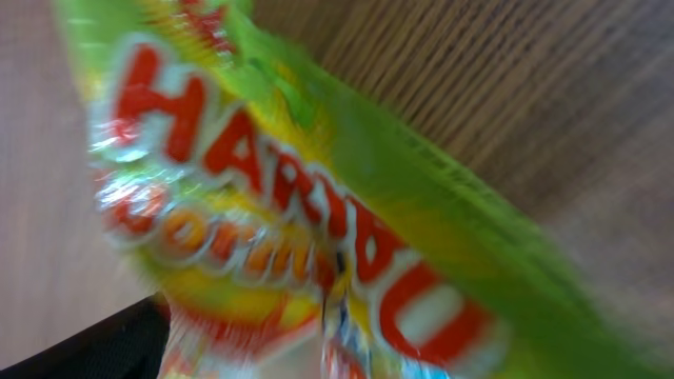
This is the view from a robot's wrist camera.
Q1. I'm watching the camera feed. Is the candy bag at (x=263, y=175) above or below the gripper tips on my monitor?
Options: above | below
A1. above

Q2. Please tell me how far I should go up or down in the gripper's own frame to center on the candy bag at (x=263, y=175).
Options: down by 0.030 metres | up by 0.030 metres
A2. up by 0.030 metres

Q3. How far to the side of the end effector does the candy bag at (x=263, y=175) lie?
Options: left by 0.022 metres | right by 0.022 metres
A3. left by 0.022 metres

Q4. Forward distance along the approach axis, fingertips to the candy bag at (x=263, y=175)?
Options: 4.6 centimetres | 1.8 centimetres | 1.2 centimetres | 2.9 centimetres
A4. 2.9 centimetres

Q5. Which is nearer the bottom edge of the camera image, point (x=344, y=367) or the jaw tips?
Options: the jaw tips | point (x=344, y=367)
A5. point (x=344, y=367)

